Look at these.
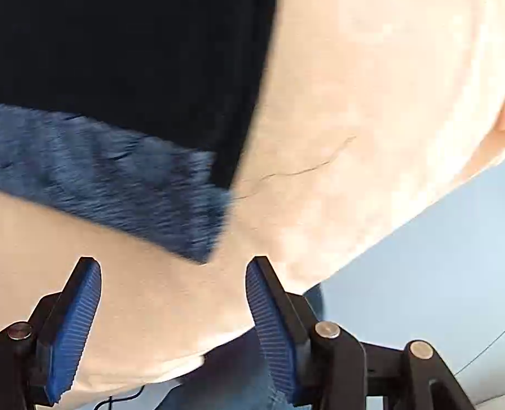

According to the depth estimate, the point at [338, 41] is 146 millimeters from the camera.
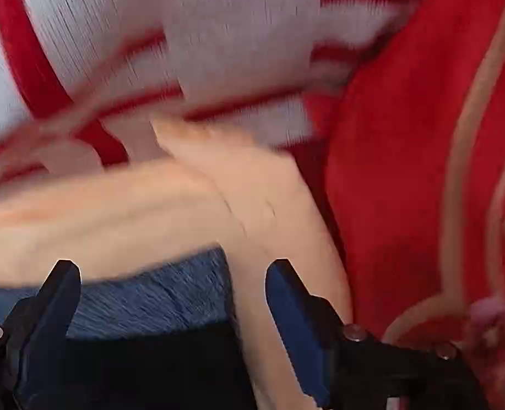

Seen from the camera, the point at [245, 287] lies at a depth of 181 millimeters.
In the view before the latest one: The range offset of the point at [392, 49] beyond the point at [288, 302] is 50 millimeters.
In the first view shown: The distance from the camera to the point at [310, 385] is 70 millimeters.
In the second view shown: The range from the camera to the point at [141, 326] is 170 millimeters.
